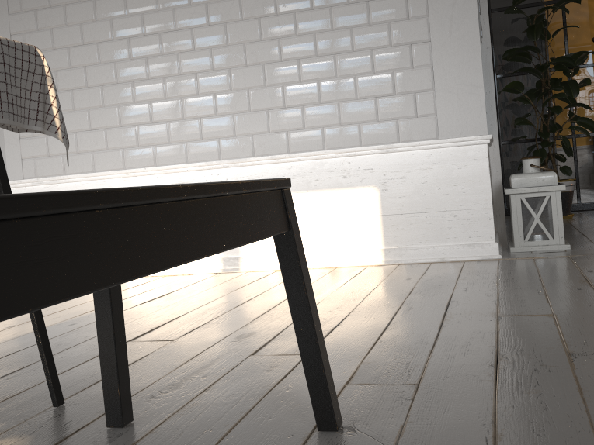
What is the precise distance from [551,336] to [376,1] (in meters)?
2.12

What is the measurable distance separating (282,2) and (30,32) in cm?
152

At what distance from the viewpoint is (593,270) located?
8.88 feet

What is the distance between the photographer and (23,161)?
13.1ft

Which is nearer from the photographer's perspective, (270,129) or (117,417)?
(117,417)

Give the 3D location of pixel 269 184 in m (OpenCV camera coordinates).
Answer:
(-0.04, -0.06, 1.08)

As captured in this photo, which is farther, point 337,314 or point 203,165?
point 203,165

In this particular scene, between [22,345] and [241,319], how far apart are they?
27.7 inches

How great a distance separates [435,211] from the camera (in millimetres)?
3366

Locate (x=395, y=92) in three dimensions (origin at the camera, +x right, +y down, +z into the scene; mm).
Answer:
(488, -644, 3363)

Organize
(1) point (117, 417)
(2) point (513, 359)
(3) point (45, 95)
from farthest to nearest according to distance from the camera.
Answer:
(2) point (513, 359), (3) point (45, 95), (1) point (117, 417)

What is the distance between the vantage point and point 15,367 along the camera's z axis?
1944 mm

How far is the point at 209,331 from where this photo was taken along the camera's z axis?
2.20 m

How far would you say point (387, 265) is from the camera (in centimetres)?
339

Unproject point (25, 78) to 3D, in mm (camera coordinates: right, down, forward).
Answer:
(-564, -299, 1425)

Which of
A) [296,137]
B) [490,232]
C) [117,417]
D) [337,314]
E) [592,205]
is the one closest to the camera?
[117,417]

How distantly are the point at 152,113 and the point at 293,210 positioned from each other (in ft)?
8.94

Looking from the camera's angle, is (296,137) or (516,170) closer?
(296,137)

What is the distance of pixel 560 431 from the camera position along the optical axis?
1.14 metres

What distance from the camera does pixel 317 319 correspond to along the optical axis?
122 cm

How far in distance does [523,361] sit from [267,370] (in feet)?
1.96

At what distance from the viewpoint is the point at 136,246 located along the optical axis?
687 mm

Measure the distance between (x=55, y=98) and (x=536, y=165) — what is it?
264 centimetres
